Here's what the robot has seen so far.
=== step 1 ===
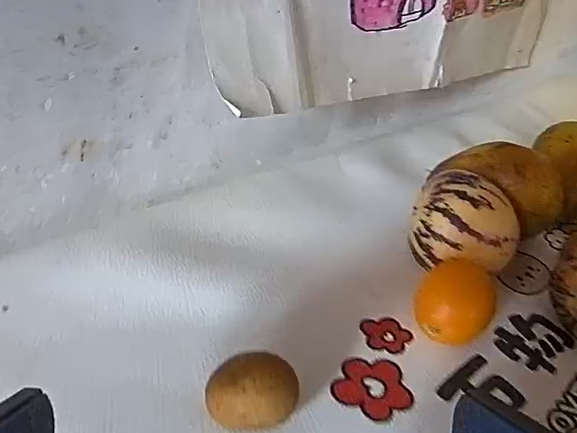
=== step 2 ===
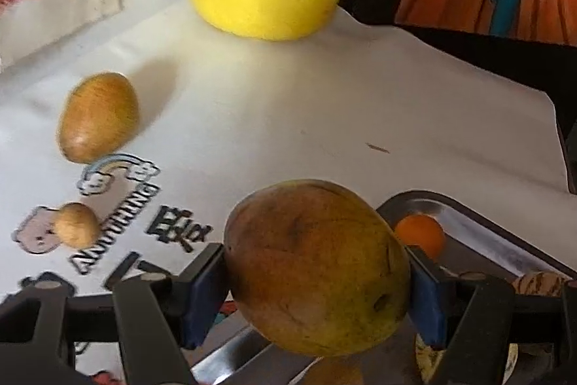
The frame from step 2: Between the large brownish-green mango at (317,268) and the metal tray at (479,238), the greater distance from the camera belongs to the metal tray.
